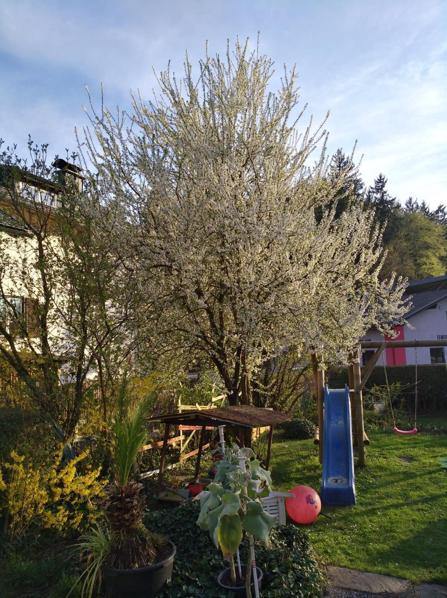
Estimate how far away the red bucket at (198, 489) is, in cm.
617.6
